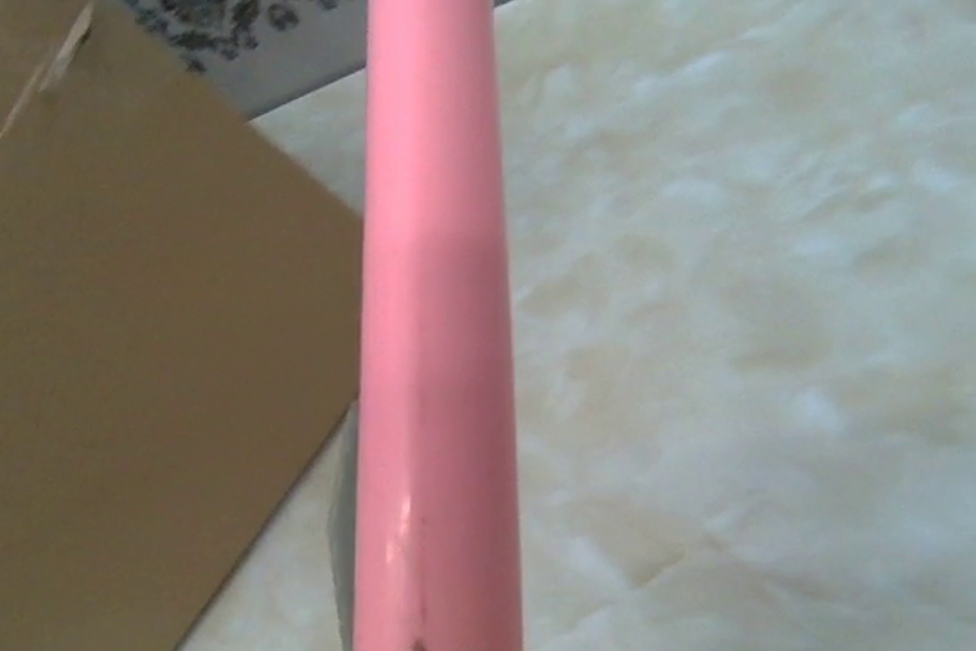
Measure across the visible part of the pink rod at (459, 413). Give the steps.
Actual size ≈ 1.2 cm
Edges: (362, 413), (513, 413)
Size in the image = 513 - 362 = 151 px
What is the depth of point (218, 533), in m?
0.29
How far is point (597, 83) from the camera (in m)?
0.29
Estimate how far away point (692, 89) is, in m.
0.27
